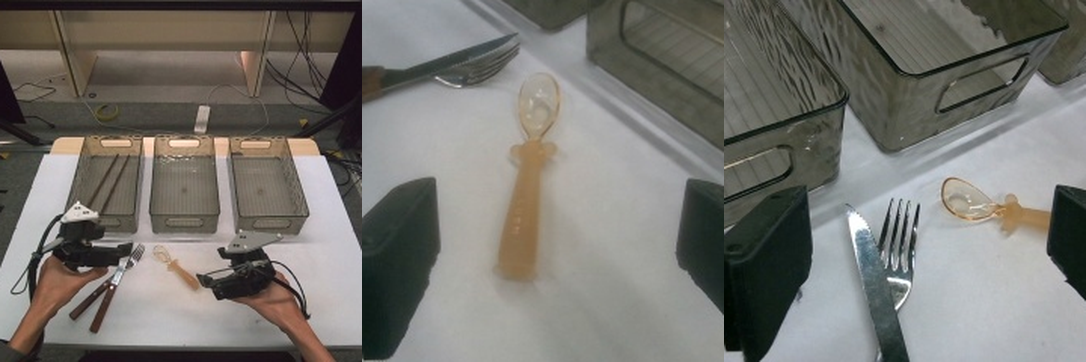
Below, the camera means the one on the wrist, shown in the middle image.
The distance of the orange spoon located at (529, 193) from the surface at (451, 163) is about 5.9 centimeters.
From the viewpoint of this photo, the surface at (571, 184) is 20.2 centimeters away.
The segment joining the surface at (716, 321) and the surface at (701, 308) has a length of 0.7 centimeters.
